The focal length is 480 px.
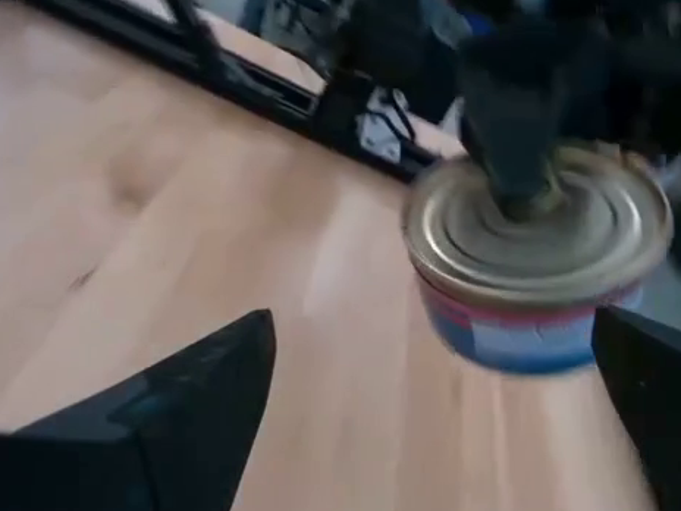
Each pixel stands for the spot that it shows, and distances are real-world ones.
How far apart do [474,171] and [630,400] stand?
0.113 meters

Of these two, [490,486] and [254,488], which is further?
[490,486]

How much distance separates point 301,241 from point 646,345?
37.4 centimetres

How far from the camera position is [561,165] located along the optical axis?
6.71 inches

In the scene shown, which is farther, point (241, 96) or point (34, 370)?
point (241, 96)

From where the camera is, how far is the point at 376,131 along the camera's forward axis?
1.971 feet

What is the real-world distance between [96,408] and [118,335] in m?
0.272

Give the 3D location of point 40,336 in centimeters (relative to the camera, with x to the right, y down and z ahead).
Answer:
(-17.8, 4.8, 29.8)

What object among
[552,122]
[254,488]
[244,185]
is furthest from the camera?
[244,185]

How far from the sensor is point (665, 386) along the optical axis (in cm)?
7.7

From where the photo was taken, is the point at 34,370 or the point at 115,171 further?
the point at 115,171

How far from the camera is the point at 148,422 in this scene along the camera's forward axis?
0.065 meters

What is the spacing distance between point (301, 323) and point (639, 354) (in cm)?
30.7

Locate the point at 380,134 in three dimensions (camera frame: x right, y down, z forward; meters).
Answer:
(0.052, -0.153, 0.601)

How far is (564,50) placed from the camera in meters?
0.175

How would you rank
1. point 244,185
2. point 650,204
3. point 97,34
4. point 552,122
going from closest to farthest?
point 650,204
point 552,122
point 244,185
point 97,34

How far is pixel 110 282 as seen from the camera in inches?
13.44

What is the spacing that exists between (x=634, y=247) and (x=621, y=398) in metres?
0.066

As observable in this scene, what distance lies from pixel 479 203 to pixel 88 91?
447mm

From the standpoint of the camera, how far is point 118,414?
0.066 meters

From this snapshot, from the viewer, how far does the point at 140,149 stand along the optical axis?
44.9cm

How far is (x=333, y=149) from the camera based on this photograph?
578mm

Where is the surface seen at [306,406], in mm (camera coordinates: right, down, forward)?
(-23, 103, 329)
